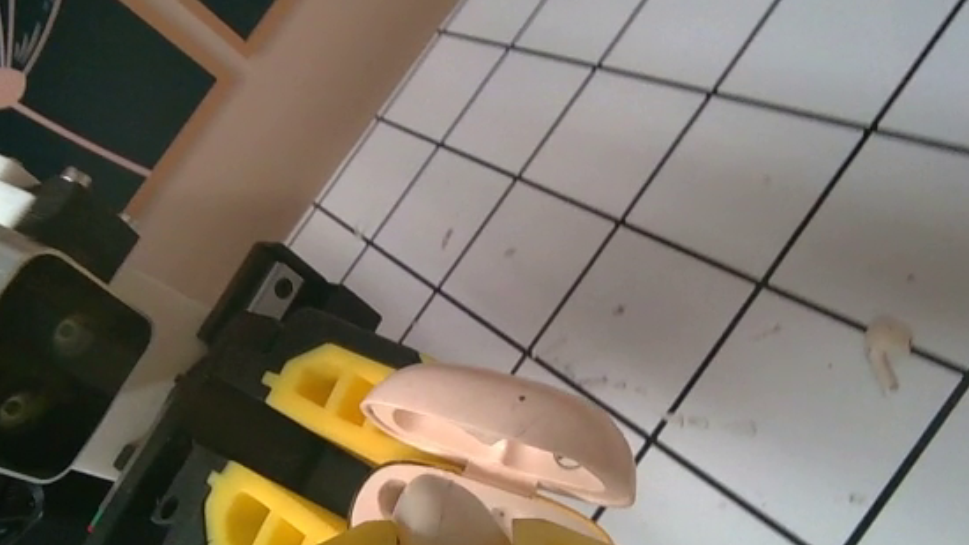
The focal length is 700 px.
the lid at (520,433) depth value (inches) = 5
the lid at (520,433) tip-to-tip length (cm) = 5
